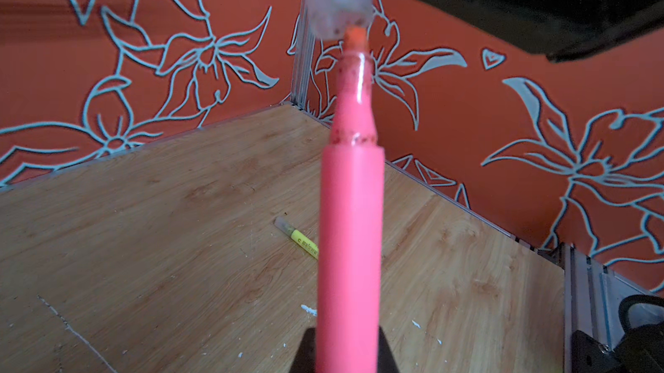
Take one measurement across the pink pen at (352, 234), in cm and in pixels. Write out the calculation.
Actual size ≈ 1.4 cm
Opposite edges: (319, 233), (381, 235)
Size in pixels = √((381 - 319)² + (235 - 233)²) = 62 px
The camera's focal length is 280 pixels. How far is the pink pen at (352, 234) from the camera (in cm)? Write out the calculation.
Distance from the camera = focal length · actual size / size in pixels = 280 · 1.4 / 62 = 6.3 cm
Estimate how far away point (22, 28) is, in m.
0.355
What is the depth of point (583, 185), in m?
0.528
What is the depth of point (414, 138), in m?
0.687
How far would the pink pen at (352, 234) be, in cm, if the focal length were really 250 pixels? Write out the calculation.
Distance from the camera = focal length · actual size / size in pixels = 250 · 1.4 / 62 = 5.6 cm
